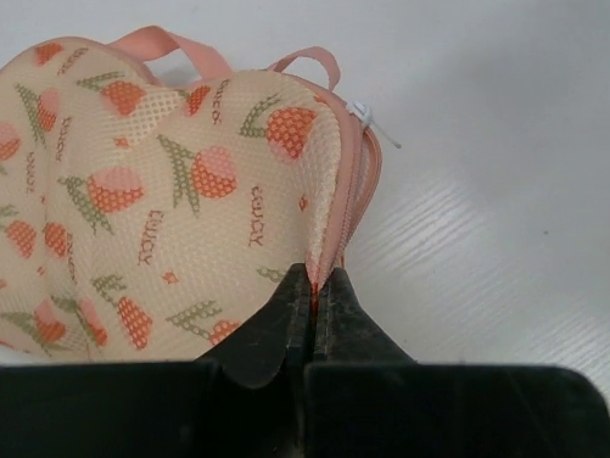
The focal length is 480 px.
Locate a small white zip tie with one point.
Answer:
(365, 112)

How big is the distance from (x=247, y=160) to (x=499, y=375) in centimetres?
15.3

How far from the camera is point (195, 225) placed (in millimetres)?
183

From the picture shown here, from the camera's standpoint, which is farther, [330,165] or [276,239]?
[276,239]

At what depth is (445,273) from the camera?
0.925 ft

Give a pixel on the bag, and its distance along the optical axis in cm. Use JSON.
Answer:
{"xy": [154, 194], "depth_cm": 19.3}

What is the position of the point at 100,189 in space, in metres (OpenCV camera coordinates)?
(-0.085, -0.017, 0.204)

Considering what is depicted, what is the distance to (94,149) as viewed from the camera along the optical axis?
21.2 cm

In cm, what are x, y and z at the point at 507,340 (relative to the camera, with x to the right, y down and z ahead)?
(11.7, 6.5, 26.9)

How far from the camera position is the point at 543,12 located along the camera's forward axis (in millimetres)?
328

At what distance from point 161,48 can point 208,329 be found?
0.20 metres

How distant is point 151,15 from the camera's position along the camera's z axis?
0.35 m

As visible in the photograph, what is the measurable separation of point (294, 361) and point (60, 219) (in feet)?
0.58

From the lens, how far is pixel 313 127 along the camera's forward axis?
15.7 centimetres

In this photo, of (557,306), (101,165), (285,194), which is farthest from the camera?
(557,306)

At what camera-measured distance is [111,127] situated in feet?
0.70

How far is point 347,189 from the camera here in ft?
0.46
